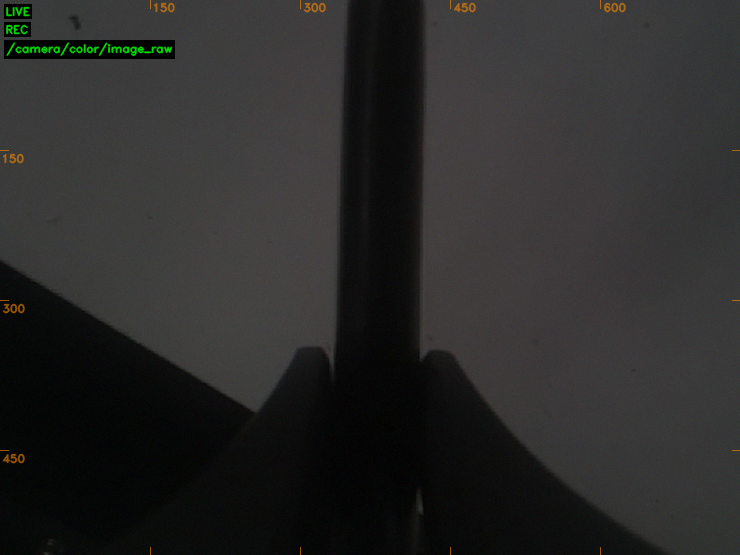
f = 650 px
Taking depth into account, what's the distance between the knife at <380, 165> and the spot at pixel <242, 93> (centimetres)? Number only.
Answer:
7.2
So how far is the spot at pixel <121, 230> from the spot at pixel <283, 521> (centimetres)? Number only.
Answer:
13.3
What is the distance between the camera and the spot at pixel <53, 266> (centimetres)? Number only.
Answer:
18.9
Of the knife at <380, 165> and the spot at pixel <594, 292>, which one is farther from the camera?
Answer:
spot at pixel <594, 292>
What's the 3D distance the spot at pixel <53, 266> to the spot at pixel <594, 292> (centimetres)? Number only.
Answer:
15.7
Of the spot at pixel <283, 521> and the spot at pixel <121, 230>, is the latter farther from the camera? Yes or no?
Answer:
Yes.
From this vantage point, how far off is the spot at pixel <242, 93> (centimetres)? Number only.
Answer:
16.5
